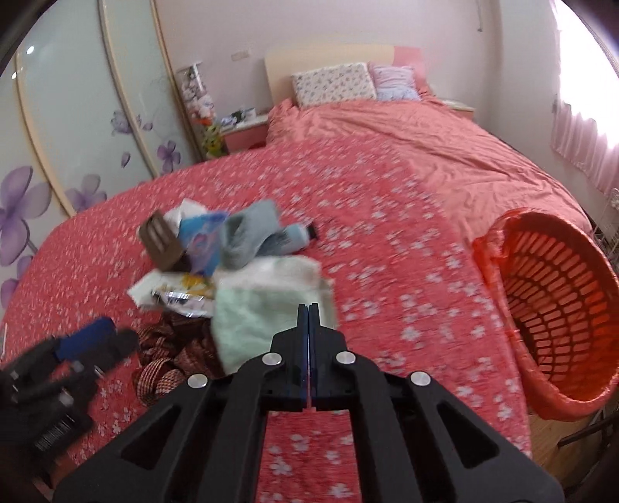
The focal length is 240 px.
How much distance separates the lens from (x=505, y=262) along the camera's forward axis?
18.1 cm

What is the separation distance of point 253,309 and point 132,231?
316mm

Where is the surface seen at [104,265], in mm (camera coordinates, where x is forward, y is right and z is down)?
(260, -305, 19)

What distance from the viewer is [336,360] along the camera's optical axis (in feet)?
0.245

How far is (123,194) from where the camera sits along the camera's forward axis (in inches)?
18.21

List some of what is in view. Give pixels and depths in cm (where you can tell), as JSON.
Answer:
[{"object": "grey sock", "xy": [248, 236], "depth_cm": 15.4}, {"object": "orange slatted basket", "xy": [561, 310]}, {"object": "crumpled snack wrapper", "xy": [182, 294]}, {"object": "blue printed packet", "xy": [201, 240], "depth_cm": 19.2}, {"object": "light blue bottle", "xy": [290, 236], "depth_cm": 20.3}, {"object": "pale green towel", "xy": [267, 310], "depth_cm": 13.0}]

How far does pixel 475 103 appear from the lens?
1827 mm

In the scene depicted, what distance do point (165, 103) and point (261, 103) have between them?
88.4 cm

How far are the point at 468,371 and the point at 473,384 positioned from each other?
0.035ft

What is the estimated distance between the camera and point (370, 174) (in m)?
0.297

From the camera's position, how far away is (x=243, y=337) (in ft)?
0.395

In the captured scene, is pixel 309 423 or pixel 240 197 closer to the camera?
pixel 309 423

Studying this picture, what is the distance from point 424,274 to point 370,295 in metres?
0.050

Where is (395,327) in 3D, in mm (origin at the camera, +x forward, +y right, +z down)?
(152, 60, 51)

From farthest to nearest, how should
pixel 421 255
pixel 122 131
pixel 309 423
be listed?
pixel 122 131 → pixel 421 255 → pixel 309 423

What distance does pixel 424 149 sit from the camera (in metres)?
0.915

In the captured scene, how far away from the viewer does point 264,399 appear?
6.2 centimetres

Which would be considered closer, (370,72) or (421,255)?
(421,255)
